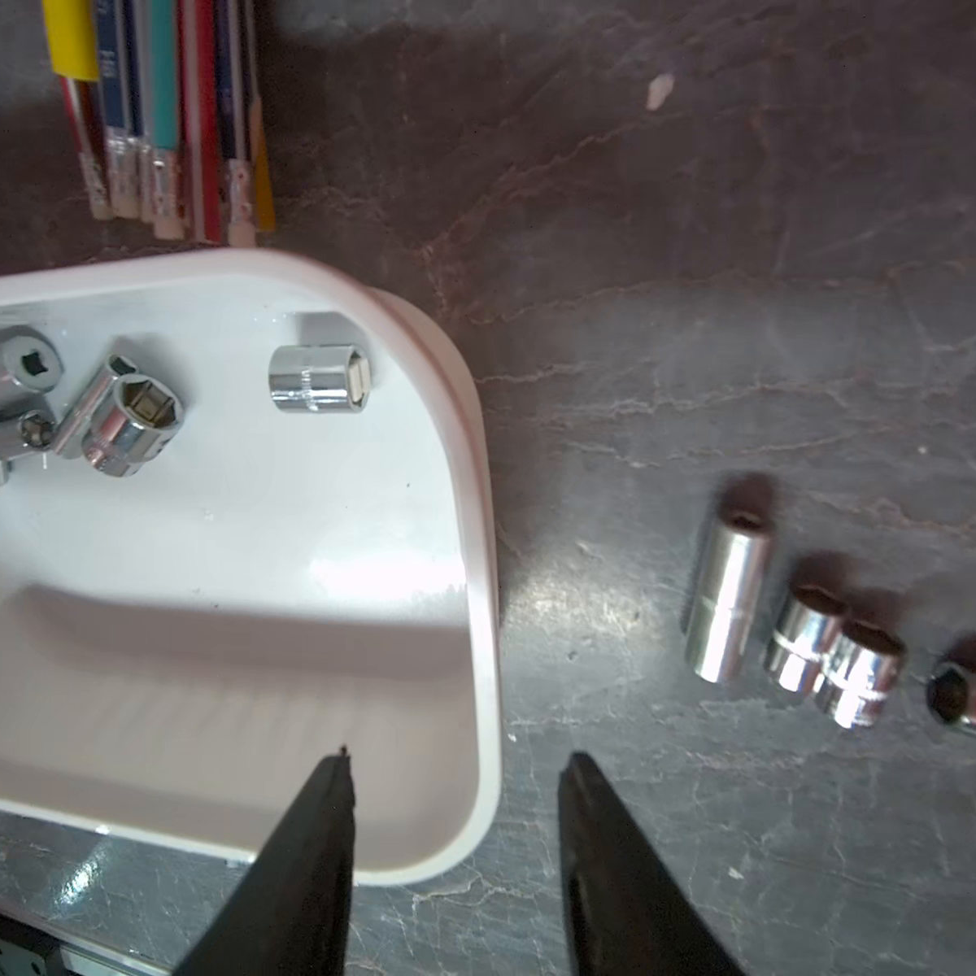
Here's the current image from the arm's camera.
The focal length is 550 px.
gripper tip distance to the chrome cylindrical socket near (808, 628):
11.9 cm
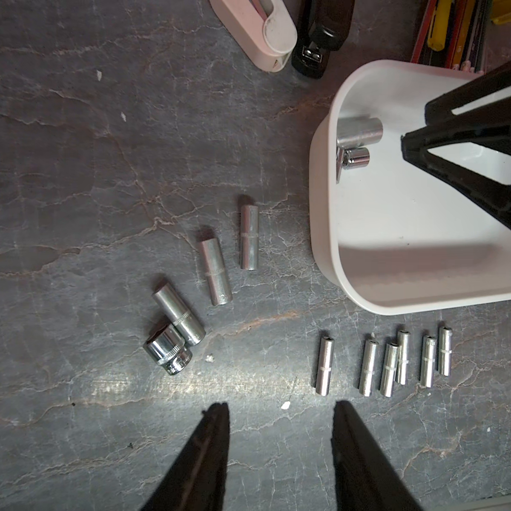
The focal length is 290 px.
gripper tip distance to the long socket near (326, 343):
17.2 cm
